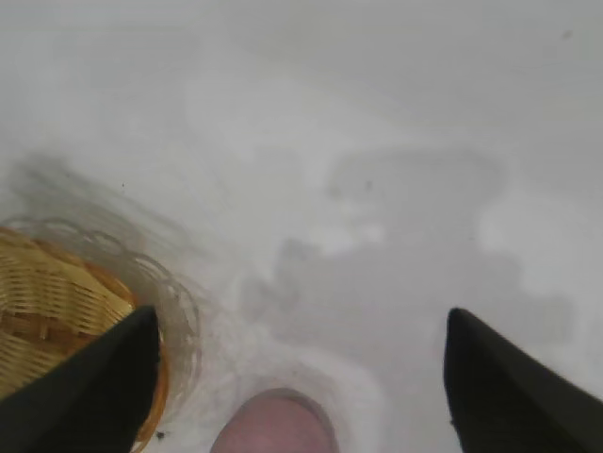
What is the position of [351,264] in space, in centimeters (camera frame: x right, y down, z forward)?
(2.5, 2.5, 25.3)

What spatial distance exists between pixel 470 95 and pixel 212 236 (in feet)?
0.507

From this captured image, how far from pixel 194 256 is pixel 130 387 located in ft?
0.560

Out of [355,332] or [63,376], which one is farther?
[355,332]

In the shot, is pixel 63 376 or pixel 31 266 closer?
pixel 63 376

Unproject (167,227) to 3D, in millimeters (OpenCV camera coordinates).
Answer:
(-77, 6, 273)

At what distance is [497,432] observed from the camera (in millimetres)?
93

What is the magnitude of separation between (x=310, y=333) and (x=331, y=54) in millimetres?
149

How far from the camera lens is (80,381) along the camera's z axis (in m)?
0.085

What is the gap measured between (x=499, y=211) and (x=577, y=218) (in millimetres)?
35

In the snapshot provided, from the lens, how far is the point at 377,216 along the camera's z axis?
252mm

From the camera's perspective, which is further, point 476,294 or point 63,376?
point 476,294

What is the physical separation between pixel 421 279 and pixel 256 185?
101mm

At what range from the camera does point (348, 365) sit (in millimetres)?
251

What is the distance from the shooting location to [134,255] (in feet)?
0.907

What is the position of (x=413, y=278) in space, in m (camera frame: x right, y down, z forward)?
(0.056, 0.032, 0.247)

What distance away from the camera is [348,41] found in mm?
259

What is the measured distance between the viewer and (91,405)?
8.5 centimetres

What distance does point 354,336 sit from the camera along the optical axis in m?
0.251

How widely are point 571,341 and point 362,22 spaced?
0.625 feet

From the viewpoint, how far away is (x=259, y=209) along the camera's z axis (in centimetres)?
26.4
